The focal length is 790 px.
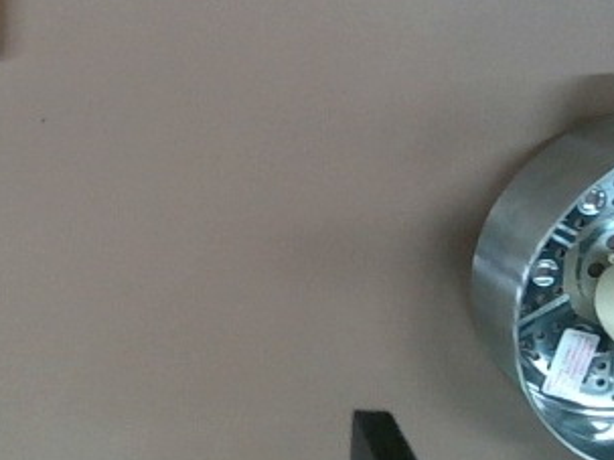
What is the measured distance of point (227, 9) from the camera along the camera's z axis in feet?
1.675

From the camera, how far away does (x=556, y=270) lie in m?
0.616

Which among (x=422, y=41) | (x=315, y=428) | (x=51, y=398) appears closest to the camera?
(x=422, y=41)

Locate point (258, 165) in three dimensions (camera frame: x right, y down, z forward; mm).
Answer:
(-35, -46, 550)

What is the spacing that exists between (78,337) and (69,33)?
22.3cm

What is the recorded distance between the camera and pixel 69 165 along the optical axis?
0.527m

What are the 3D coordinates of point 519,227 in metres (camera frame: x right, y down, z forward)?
(0.137, -0.003, 0.546)

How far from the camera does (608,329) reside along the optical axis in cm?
60.6

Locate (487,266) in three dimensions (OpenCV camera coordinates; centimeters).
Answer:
(12.2, 2.3, 57.6)

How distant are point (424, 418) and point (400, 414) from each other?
1.9 centimetres

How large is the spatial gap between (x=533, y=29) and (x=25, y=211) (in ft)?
1.224

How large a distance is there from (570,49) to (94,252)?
1.181 feet

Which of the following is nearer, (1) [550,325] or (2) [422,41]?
(2) [422,41]

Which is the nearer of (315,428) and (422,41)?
(422,41)

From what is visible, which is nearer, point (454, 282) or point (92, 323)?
point (92, 323)

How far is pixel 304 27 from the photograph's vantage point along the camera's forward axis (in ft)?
1.718

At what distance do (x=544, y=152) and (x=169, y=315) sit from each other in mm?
290

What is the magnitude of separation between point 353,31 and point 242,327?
22.8 centimetres

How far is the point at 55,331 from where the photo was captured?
566mm

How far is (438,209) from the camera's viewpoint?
1.919 feet

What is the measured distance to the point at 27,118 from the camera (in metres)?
0.511

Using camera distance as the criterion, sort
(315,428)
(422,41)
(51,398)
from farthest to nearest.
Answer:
(315,428)
(51,398)
(422,41)

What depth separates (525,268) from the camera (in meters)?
0.526
